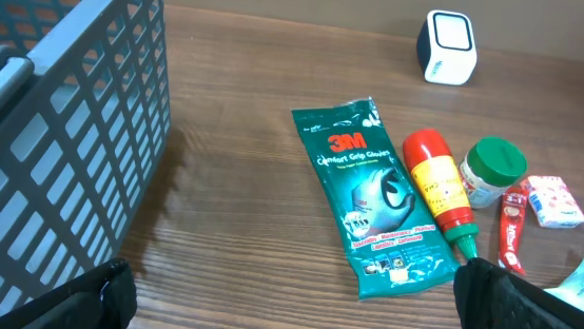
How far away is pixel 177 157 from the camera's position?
469mm

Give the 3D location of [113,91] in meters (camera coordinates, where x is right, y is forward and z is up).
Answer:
(-0.141, 0.270, 0.058)

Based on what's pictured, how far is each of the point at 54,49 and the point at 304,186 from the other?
32.6cm

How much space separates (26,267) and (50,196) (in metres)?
0.043

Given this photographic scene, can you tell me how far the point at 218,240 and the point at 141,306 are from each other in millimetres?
101

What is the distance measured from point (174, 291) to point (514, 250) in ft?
1.349

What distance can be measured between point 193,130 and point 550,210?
0.512 meters

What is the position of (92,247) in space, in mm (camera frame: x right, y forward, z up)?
(-168, 293, -70)

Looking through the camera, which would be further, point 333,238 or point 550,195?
point 550,195

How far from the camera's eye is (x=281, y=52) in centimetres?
64.4

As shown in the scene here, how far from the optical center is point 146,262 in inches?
14.99

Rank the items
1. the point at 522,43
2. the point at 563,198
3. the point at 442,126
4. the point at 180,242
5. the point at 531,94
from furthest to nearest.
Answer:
the point at 522,43 → the point at 531,94 → the point at 442,126 → the point at 563,198 → the point at 180,242

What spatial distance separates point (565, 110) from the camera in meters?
0.636

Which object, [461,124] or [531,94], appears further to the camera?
[531,94]

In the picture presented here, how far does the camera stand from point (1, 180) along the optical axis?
171mm

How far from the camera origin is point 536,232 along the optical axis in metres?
0.460

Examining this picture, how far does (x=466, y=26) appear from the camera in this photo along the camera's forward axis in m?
0.624

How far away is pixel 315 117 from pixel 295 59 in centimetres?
16.8

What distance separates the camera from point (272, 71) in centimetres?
60.6

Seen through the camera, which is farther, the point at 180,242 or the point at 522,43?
the point at 522,43

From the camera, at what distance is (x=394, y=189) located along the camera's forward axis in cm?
45.4

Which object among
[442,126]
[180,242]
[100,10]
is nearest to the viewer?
[100,10]

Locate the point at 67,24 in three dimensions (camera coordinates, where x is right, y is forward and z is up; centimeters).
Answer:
(-13.2, 20.2, 8.3)
